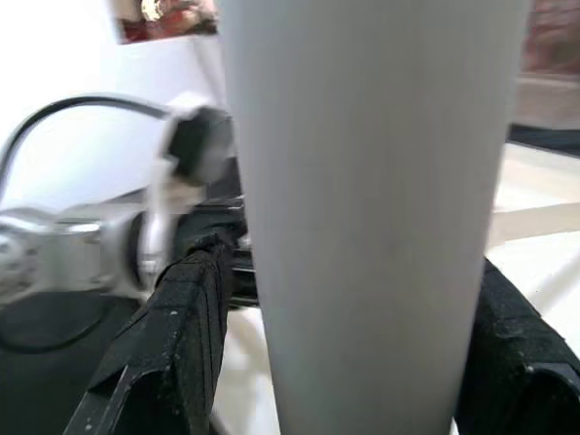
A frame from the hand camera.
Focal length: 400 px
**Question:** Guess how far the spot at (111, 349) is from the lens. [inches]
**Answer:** 2.5 inches

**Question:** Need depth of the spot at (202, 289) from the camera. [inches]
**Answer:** 2.9 inches

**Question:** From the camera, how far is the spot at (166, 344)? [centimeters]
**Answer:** 6.3 centimeters

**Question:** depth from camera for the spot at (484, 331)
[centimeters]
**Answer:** 6.4 centimeters

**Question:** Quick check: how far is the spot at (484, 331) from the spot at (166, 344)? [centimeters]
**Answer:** 5.1 centimeters

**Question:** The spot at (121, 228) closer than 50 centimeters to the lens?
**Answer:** yes

